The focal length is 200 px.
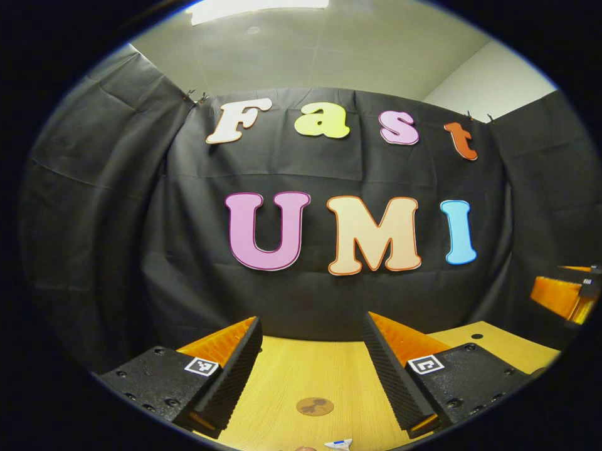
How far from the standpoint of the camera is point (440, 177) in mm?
693

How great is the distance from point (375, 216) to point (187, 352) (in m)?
0.709

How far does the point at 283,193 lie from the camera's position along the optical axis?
2.350 feet

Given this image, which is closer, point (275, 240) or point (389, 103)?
point (275, 240)

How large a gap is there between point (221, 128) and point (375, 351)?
3.513 feet

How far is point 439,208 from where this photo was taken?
2.205 feet

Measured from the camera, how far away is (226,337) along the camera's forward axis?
0.104 metres

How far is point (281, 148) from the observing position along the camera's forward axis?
777 millimetres

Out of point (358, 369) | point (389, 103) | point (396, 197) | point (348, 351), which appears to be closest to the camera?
point (358, 369)

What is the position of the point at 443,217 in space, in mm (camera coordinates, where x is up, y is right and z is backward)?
(39, 571, -665)

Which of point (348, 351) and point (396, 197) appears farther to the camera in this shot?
point (396, 197)

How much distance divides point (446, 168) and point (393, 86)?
1.098 m

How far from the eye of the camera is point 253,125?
819 mm

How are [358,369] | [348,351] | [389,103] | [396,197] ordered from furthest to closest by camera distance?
1. [389,103]
2. [396,197]
3. [348,351]
4. [358,369]

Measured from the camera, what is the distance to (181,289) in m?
0.679

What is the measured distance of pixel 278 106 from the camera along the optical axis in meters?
0.841

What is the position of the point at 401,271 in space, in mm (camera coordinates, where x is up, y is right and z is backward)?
(-193, 367, -658)

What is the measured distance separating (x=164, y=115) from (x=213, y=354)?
124.0cm

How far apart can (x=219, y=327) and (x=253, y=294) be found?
242 millimetres

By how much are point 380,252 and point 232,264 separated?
21.34 inches

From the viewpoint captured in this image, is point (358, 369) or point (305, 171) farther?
point (305, 171)

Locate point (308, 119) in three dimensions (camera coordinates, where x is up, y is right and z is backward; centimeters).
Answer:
(55.9, 2.6, -81.2)

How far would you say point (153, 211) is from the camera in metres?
0.725
